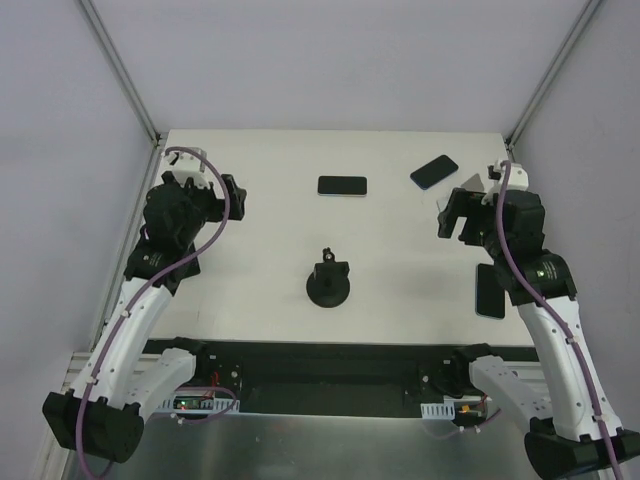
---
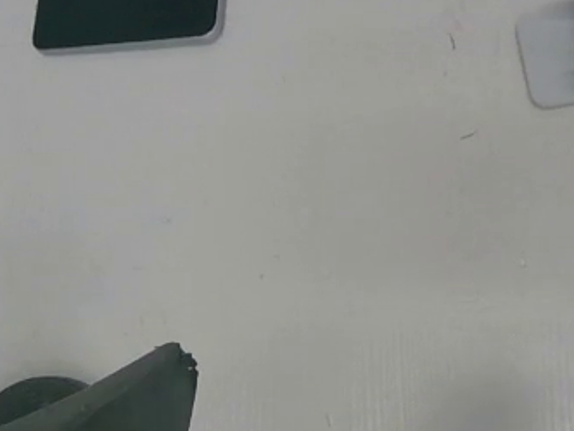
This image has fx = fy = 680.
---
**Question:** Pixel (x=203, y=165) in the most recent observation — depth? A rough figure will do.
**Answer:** The camera is 47cm from pixel (x=203, y=165) in the most recent observation.

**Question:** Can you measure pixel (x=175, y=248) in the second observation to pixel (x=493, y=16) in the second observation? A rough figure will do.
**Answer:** The distance is about 26cm.

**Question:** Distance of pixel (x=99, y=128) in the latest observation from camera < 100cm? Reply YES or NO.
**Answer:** YES.

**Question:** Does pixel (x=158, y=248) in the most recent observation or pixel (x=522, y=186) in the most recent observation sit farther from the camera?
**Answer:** It would be pixel (x=158, y=248) in the most recent observation.

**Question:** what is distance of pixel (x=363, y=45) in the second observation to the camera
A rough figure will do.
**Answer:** Depth: 46cm.

